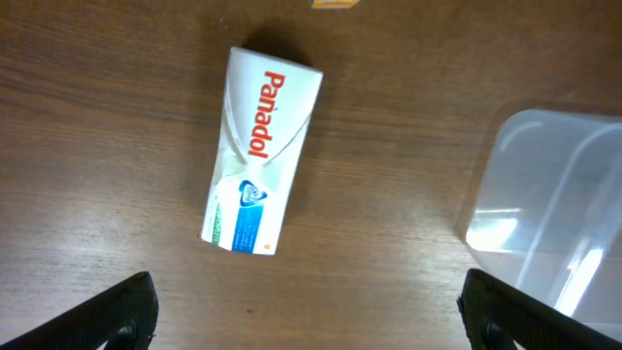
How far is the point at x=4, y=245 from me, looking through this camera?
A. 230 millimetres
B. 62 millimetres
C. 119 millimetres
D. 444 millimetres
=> A
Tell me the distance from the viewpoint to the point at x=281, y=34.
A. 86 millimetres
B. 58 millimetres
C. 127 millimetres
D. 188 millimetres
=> D
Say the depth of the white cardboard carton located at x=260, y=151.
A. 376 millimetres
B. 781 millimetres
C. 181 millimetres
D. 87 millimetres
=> C
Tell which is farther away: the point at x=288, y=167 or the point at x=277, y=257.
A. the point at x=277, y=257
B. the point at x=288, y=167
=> A
